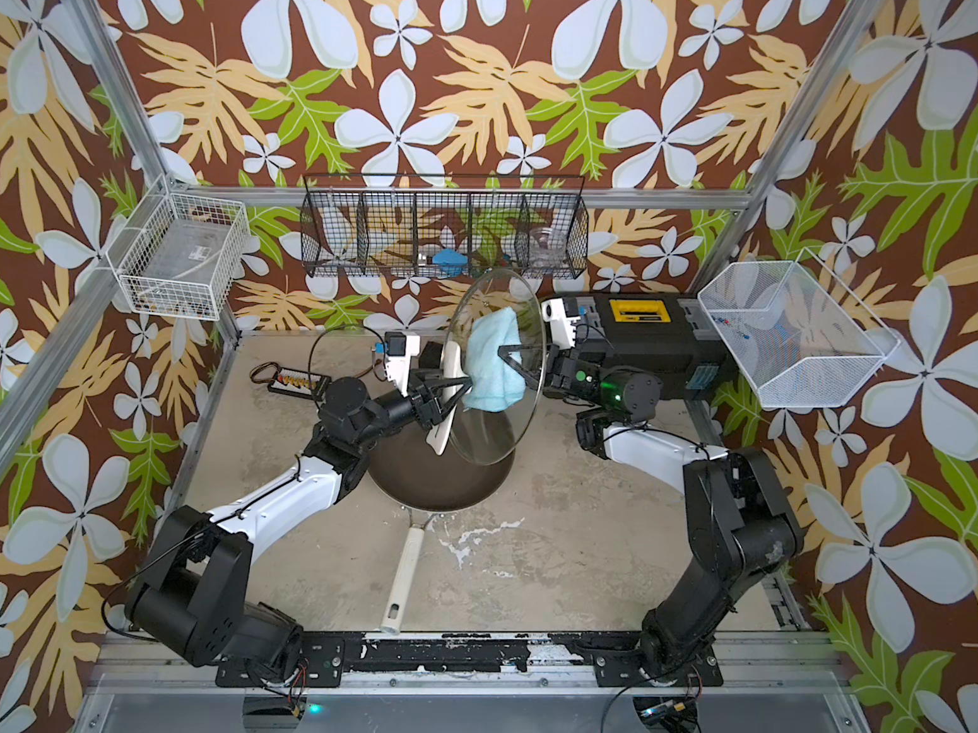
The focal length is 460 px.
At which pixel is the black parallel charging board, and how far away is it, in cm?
(288, 381), 110.8 cm
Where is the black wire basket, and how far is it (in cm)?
(418, 226), 98.6 cm
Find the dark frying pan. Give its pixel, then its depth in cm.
(426, 482), 90.7 cm
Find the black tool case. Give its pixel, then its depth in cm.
(675, 335), 99.9 cm
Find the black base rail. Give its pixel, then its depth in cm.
(314, 660), 75.3 cm
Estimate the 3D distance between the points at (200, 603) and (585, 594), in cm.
65.9
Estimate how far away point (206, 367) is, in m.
1.144
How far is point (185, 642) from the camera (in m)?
0.424
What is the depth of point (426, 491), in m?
0.876
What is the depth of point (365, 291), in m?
1.172
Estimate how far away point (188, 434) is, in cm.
106.6
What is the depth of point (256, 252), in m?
1.075
